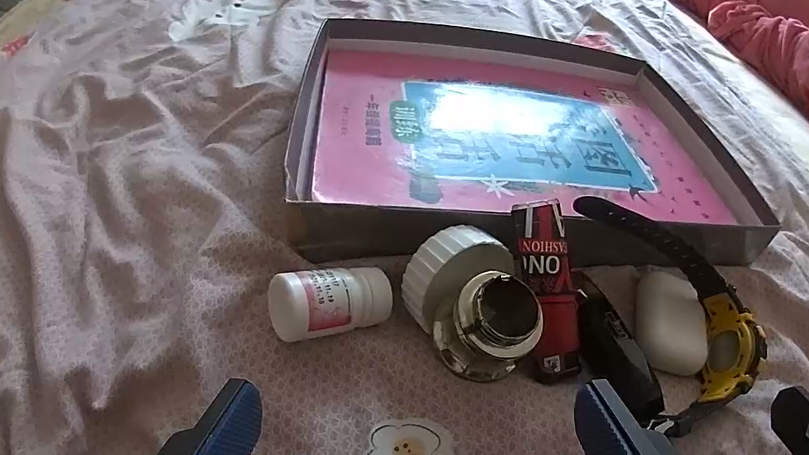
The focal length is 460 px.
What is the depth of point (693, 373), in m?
0.20
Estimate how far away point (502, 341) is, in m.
0.17
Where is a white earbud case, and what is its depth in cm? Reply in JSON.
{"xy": [670, 321], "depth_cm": 21.0}
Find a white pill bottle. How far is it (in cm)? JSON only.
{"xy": [331, 302], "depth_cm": 17.3}
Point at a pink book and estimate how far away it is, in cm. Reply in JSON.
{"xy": [504, 140], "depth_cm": 29.0}
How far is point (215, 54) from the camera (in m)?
0.32
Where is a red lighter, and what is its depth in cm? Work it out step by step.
Location: (548, 295)
Edges: (537, 203), (562, 378)
Apparent span = √((562 − 537)² + (378 − 203)²) = 177 px
Physical span ≈ 7.8 cm
Distance = focal length × physical span ÷ apparent span = 460 × 7.8 ÷ 177 = 20.3 cm
